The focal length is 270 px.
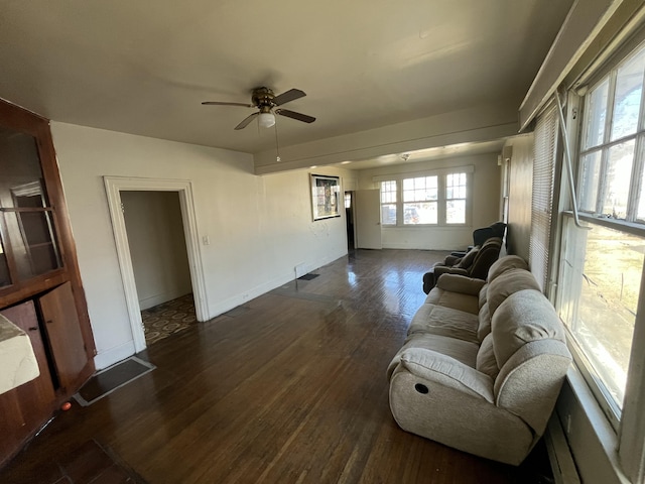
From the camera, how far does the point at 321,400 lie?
2.08m

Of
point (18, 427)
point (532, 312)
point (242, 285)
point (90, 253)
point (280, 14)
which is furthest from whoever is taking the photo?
point (242, 285)

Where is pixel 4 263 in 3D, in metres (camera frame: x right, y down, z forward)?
(-2.18, 0.15, 1.84)

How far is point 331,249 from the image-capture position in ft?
21.5

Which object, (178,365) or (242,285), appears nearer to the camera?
(178,365)

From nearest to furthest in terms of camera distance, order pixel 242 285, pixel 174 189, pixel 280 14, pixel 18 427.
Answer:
pixel 280 14 < pixel 18 427 < pixel 174 189 < pixel 242 285

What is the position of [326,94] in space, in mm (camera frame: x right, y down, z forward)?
(28, -1179, 2141)

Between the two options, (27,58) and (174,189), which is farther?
(174,189)

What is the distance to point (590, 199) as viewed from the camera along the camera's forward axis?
1.40m

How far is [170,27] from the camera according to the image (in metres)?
1.27

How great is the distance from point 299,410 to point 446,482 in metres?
1.01

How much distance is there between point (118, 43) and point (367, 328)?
3.13 metres

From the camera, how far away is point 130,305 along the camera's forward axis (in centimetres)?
293

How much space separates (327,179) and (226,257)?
3.22 m

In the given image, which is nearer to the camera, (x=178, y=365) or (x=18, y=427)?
(x=18, y=427)

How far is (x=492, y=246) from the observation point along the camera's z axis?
10.3ft

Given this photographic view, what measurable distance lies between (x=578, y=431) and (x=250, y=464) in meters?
1.71

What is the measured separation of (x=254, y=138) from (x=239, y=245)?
163 centimetres

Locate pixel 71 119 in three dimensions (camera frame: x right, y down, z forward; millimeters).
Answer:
(-2190, -1066, 2334)

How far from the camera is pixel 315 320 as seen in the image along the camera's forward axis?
348 cm

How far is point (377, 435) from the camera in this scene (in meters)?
1.76

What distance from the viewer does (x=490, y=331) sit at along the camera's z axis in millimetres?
1927

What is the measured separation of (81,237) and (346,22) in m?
2.91
